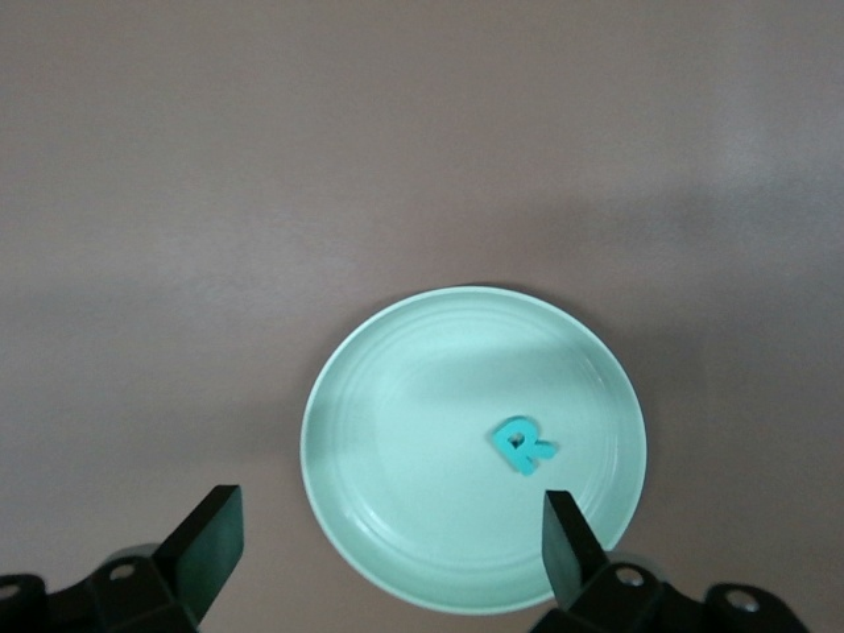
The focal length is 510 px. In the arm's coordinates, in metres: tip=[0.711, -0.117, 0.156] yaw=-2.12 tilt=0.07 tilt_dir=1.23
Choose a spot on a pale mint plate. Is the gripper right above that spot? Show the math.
Pale mint plate: pixel (472, 401)
Going straight down, the gripper lands at: (426, 397)
Offset right in the picture ≈ 0.028 m
Offset up in the picture ≈ -0.002 m
Picture right, in the arm's axes = (cos(yaw), sin(yaw)) = (cos(-2.12), sin(-2.12)) = (-0.522, -0.853)
Picture up, in the arm's axes = (-sin(yaw), cos(yaw)) = (0.853, -0.522)
Move = offset right × picture right + offset up × picture up = 0.028 × (-0.522, -0.853) + (-0.002) × (0.853, -0.522) = (-0.016, -0.023) m
Target = tip + move = (0.711, -0.117) + (-0.016, -0.023) = (0.695, -0.140) m
Length of the move = √((-0.016)² + (-0.023)²) = 0.028 m
Lined up (within 0.02 m)? 0.028 ≥ 0.02, so no
